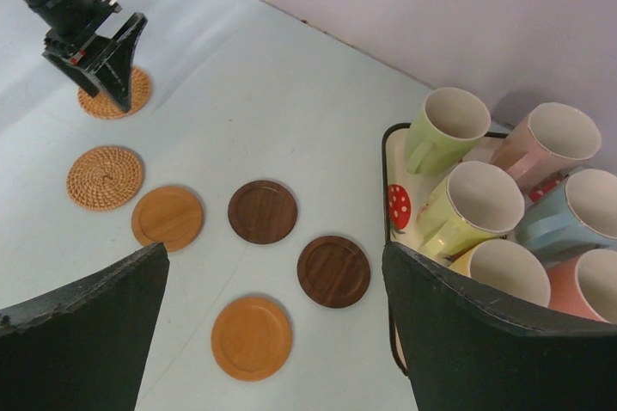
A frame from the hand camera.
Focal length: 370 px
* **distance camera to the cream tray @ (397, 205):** 495 mm
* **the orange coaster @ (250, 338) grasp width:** 91 mm
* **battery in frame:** no
